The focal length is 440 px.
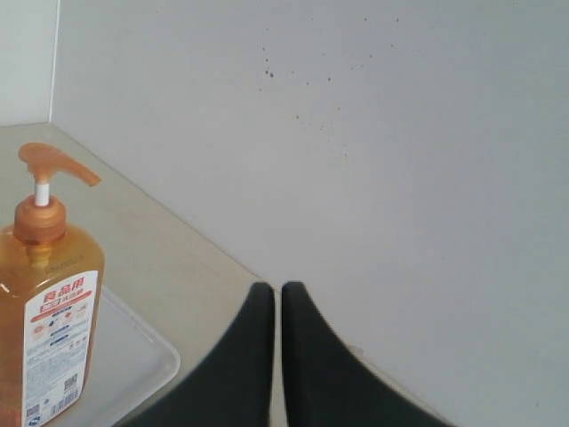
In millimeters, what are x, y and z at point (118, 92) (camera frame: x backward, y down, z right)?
(-827, -190, -308)

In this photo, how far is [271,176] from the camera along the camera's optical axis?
66.1 cm

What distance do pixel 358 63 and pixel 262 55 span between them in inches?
5.91

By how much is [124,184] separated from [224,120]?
1.003 feet

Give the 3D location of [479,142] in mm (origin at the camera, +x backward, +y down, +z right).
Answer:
(-483, -56, 215)

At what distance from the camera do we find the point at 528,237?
47.5 centimetres

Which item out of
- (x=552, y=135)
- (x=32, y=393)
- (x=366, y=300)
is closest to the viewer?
(x=32, y=393)

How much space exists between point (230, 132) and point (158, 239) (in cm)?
22.8

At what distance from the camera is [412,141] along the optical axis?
20.72 inches

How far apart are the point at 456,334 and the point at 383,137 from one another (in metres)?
0.260

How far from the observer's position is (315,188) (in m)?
0.621

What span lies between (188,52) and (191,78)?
0.134 feet

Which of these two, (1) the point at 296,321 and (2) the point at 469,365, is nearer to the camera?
(1) the point at 296,321

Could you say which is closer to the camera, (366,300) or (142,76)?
(366,300)

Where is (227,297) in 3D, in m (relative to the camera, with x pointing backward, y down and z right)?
(-0.678, 0.160, -0.086)

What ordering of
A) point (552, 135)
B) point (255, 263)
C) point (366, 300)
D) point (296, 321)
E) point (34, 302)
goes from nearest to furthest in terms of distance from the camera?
point (296, 321), point (34, 302), point (552, 135), point (366, 300), point (255, 263)

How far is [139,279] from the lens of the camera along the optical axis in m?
0.653

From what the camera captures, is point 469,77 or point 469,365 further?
point 469,365

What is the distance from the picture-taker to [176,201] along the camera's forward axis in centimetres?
80.1

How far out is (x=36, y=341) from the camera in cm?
35.6

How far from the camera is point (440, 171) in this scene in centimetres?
51.5

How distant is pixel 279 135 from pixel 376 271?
0.771 feet

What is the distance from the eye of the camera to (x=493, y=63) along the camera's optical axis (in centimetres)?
45.8
